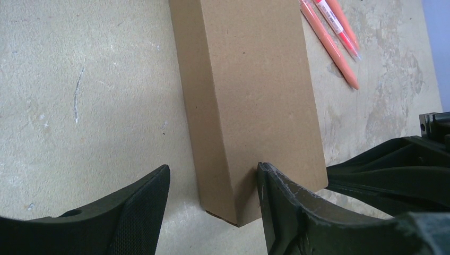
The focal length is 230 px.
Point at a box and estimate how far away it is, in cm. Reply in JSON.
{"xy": [250, 103], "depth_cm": 15.1}
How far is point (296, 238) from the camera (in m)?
0.082
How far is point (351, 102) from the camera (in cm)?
30.4
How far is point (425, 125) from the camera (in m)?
0.173
